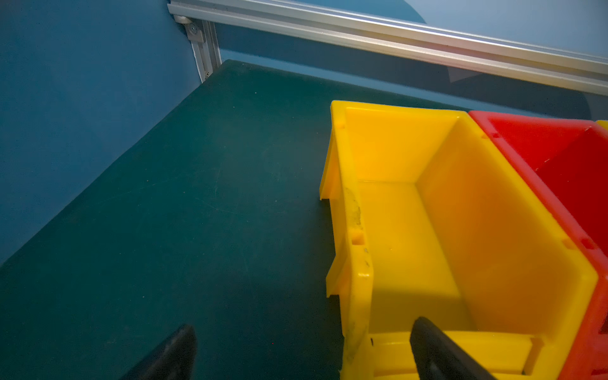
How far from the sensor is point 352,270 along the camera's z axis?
94 millimetres

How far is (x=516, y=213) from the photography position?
0.13 m

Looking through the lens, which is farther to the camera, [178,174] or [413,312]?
[178,174]

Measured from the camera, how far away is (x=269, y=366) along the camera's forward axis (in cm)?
13.7

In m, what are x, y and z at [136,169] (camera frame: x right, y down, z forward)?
(-0.173, -0.033, 0.224)

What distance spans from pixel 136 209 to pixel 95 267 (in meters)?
0.05

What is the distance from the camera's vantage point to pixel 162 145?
9.70 inches

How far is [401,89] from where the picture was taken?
355 millimetres

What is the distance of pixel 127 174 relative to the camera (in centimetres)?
21.9

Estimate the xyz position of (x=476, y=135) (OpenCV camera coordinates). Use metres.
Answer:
(0.137, -0.049, 0.165)

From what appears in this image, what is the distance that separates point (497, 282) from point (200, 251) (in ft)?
0.72

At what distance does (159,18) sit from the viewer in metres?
0.30

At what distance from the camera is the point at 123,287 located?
0.16 metres

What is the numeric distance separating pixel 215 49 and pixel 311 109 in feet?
0.70

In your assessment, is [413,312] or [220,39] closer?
[413,312]

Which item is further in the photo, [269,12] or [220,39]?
[220,39]

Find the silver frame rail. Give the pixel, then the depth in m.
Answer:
(394,35), 0.280 m

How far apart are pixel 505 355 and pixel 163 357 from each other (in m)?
0.16
